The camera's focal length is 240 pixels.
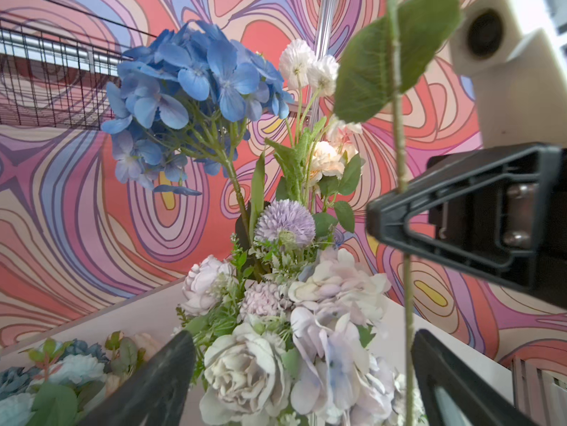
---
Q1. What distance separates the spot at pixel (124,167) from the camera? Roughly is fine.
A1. 9 inches

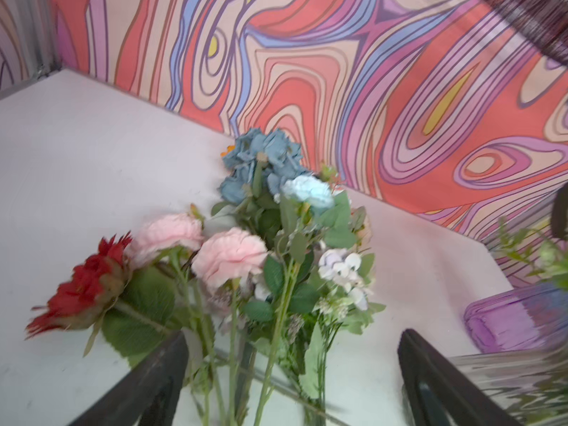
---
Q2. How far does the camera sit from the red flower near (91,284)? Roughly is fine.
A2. 8 inches

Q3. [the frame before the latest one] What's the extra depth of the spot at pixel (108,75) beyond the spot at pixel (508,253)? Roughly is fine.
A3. 14 inches

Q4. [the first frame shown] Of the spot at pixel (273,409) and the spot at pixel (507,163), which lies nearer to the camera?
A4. the spot at pixel (507,163)

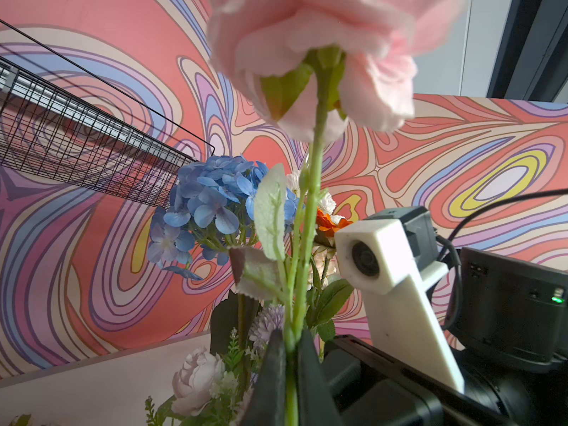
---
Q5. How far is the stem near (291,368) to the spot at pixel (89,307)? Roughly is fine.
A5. 25 inches

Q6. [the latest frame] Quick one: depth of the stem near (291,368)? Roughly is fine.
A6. 3 inches

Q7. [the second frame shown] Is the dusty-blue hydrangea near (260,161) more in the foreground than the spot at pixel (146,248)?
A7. no

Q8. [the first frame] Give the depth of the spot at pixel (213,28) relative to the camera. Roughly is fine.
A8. 7 inches

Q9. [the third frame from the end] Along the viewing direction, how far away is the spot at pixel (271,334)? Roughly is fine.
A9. 6 inches

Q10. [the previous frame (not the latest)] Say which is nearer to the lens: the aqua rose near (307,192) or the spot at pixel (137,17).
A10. the aqua rose near (307,192)

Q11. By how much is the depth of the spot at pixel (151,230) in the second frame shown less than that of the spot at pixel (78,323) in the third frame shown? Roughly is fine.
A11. 10 inches

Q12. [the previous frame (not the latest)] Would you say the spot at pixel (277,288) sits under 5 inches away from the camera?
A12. no

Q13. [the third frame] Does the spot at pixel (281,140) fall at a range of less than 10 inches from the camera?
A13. no

